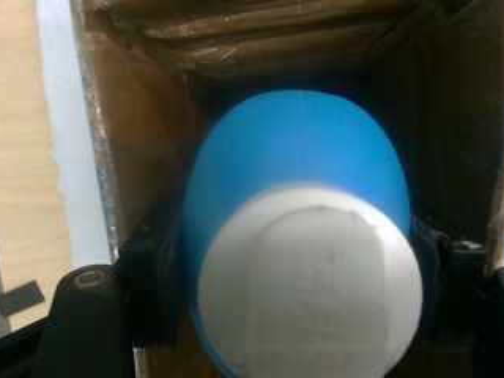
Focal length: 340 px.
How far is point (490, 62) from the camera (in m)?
0.082
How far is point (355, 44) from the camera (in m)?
0.148
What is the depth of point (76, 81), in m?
0.260
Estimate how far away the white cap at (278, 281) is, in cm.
6.2
